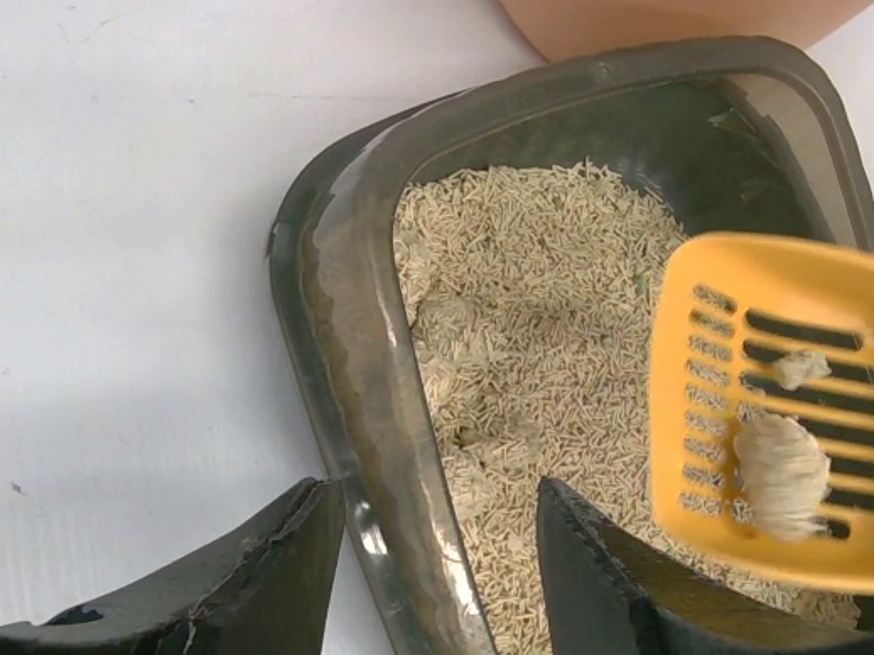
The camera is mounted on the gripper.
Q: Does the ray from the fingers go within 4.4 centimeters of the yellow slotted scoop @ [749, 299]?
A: no
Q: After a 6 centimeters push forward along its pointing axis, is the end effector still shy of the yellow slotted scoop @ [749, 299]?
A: yes
